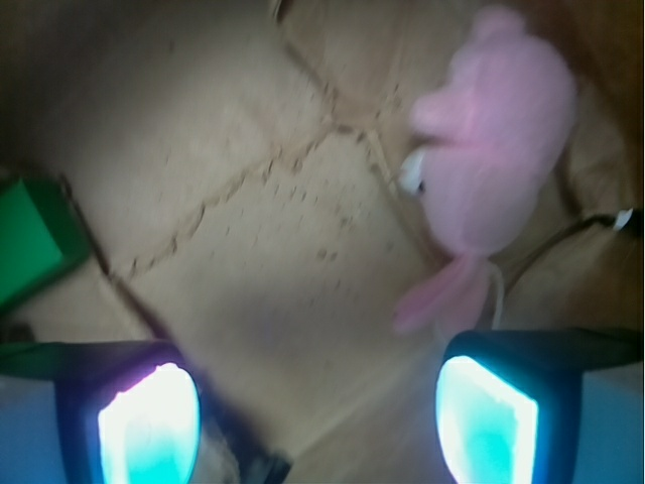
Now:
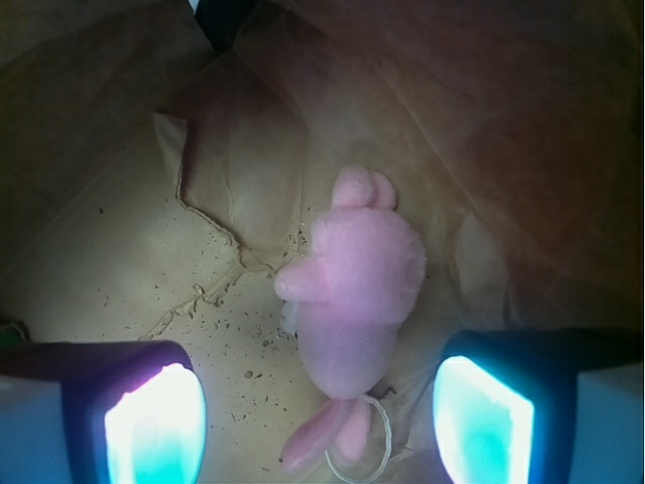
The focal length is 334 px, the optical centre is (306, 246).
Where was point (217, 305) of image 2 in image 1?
[295, 168]
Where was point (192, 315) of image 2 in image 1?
[267, 177]
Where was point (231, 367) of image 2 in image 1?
[304, 242]
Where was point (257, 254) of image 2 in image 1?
[349, 114]
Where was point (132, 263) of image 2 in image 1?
[201, 112]
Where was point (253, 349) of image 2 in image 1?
[332, 224]
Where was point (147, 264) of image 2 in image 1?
[219, 114]
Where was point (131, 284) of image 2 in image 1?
[198, 136]
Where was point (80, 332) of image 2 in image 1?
[133, 187]
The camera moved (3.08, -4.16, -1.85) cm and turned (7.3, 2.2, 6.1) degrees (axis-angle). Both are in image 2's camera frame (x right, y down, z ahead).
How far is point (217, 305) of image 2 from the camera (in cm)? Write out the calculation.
Match in image 1: (295, 168)
Lens distortion: small
Without the rotation = (295, 168) rotated by (-7.3, -2.2, -6.1) degrees = (277, 214)
Shift in y = 214 - 305 = -91 px
Pixels from centre = 214 - 246 = -32 px
Depth = (focal length · move down - pixels from centre · move ahead) / shift = (334 · (-4.16) - (-32) · (-1.85)) / (-91) = (-1389.44 - 59.2) / (-91) = -1448.64 / (-91) = 15.9 cm
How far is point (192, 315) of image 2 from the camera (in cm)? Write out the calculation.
Match in image 1: (267, 177)
Lens distortion: small
Without the rotation = (267, 177) rotated by (-7.3, -2.2, -6.1) degrees = (250, 225)
Shift in y = 225 - 315 = -90 px
Pixels from centre = 225 - 246 = -21 px
Depth = (focal length · move down - pixels from centre · move ahead) / shift = (334 · (-4.16) - (-21) · (-1.85)) / (-90) = (-1389.44 - 38.85) / (-90) = -1428.29 / (-90) = 15.9 cm
